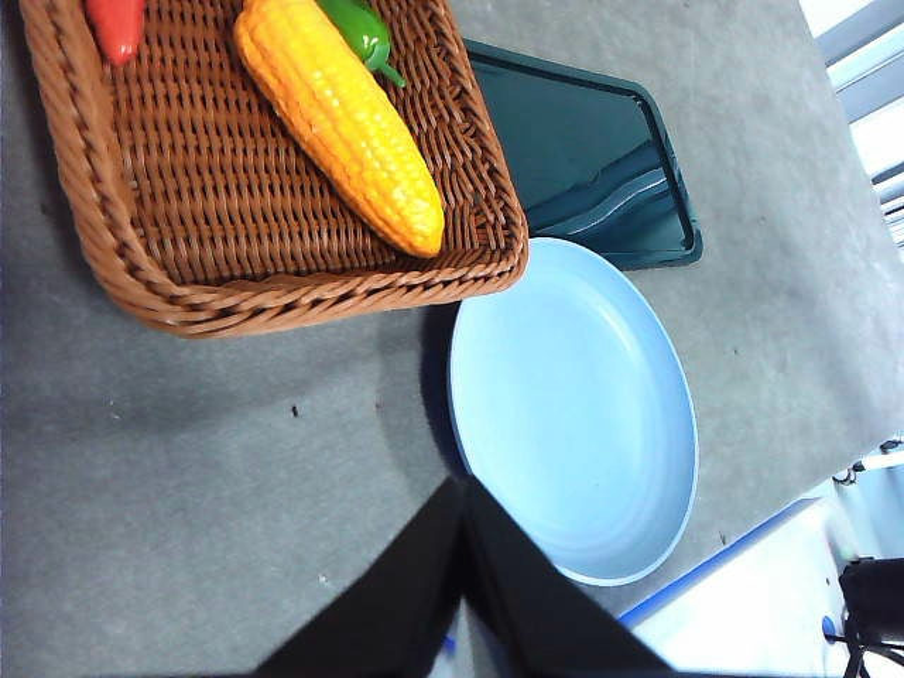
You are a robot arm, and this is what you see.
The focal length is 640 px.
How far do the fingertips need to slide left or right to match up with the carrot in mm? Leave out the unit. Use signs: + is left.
141
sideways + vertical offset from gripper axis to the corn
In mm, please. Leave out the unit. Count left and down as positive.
[64, -74]
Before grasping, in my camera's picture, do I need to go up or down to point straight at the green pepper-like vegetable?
up
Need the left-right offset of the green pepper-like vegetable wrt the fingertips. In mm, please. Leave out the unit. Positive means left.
52
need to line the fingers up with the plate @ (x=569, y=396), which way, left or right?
right
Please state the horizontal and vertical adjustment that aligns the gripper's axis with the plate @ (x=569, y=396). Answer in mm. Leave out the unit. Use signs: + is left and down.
[-66, 102]
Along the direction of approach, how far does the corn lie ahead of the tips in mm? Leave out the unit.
204
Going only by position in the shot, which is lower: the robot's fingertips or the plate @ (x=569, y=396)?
the robot's fingertips
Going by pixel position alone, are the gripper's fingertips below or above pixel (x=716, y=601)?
above
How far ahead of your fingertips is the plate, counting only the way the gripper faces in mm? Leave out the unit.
257
